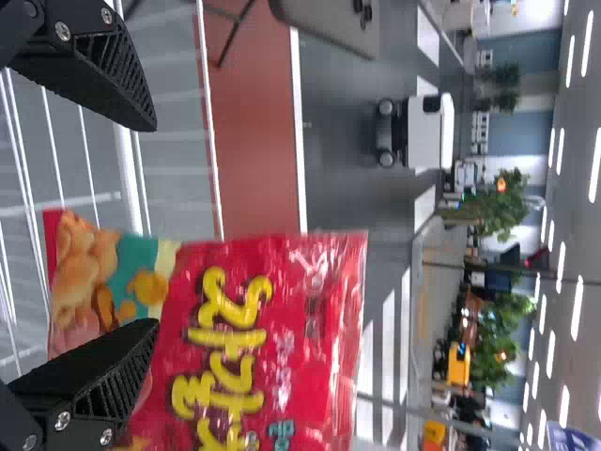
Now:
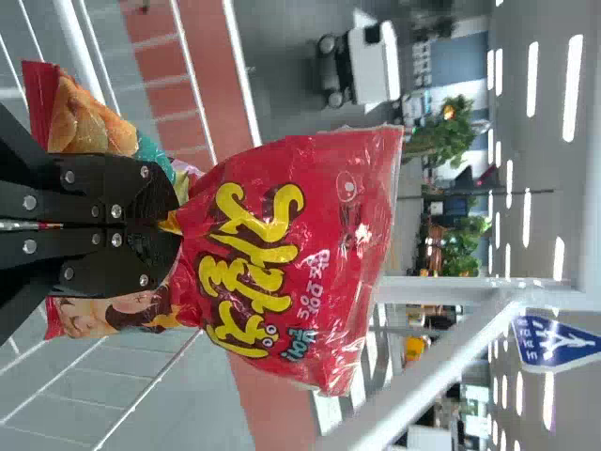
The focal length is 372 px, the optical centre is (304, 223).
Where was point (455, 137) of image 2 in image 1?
[506, 211]
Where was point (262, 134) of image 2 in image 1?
[308, 187]
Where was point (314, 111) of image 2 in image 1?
[365, 168]
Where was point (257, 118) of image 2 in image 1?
[306, 171]
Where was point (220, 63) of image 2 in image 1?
[279, 117]
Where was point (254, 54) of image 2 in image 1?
[312, 112]
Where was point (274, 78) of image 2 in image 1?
[329, 134]
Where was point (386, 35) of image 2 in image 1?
[445, 106]
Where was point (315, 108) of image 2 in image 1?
[367, 165]
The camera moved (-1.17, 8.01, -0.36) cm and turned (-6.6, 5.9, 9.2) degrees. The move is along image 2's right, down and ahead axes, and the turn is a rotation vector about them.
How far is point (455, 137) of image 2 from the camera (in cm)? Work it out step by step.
In image 1: (506, 211)
Lens distortion: small
Without the rotation = (506, 211) rotated by (6.6, -5.9, -9.2) degrees = (454, 141)
Shift in y = 141 - 137 = 4 px, too small to triangulate
Depth ≈ 720.1 cm
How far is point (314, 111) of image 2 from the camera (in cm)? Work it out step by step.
In image 1: (365, 168)
Lens distortion: small
Without the rotation = (365, 168) rotated by (6.6, -5.9, -9.2) degrees = (314, 118)
Shift in y = 118 - 111 = 7 px, too small to triangulate
Depth ≈ 353.5 cm
